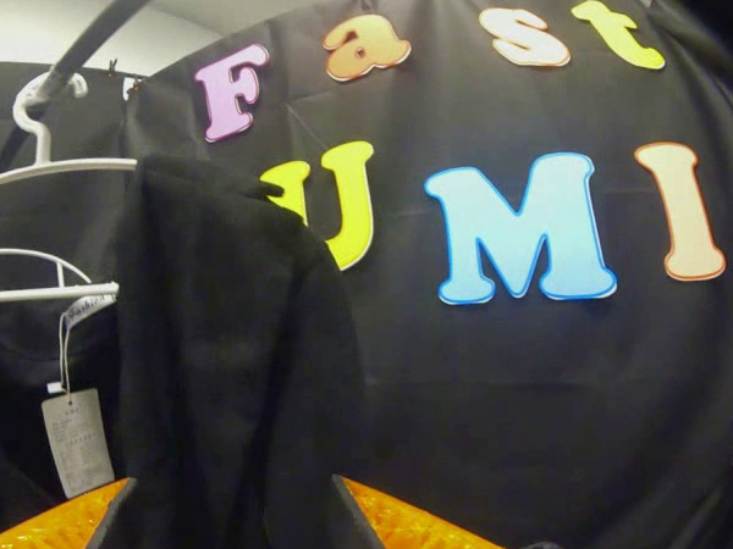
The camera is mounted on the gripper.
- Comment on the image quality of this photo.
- The image is somewhat soft and grainy, though the large colorful letters are still easy to read.
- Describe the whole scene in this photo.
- Black clothing hangs on white hangers at the left, with a pale paper tag dangling from one garment. Behind it is a dark cloth backdrop decorated with colorful cutout letters, with "Fast" on the top row and "UMI" below it. Two orange, pointed gripper fingers reach in from the bottom edge.
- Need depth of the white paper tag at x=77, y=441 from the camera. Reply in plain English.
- 20.1 cm.
